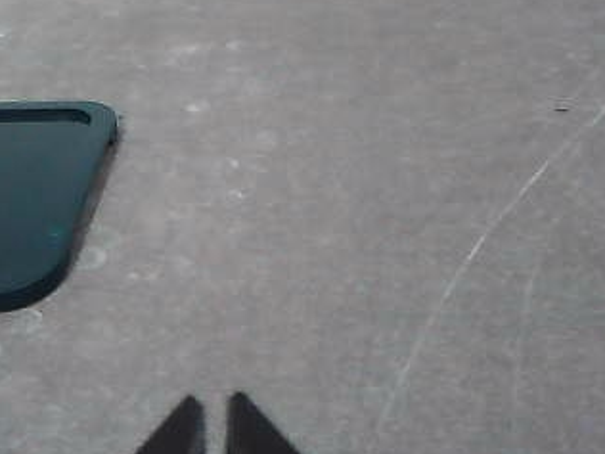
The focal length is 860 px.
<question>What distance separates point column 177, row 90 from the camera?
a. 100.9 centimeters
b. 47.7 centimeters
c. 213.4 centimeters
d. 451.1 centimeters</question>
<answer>b.</answer>
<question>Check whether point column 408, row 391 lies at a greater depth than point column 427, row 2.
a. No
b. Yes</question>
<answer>a.</answer>
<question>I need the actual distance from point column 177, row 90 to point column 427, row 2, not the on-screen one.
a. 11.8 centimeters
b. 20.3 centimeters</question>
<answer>b.</answer>
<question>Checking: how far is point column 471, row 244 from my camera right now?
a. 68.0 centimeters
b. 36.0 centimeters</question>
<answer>b.</answer>
